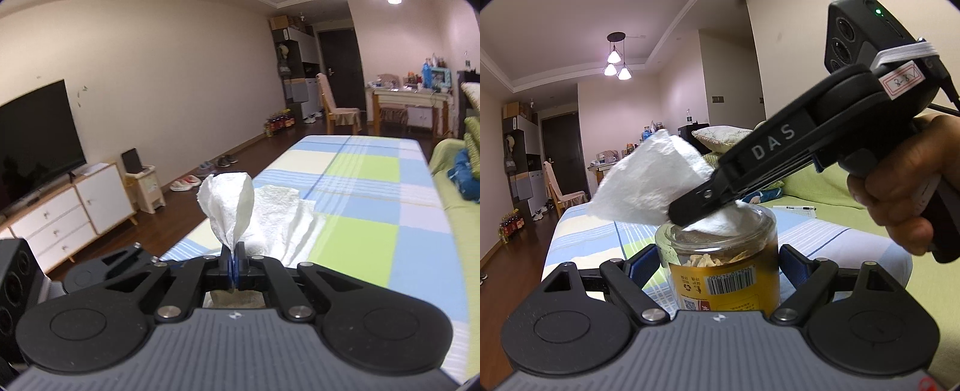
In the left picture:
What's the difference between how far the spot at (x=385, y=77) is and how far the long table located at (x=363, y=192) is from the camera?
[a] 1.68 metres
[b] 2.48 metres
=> b
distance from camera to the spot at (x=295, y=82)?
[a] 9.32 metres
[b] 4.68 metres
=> b
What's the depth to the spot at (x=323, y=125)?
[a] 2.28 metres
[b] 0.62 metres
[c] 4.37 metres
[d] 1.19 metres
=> c
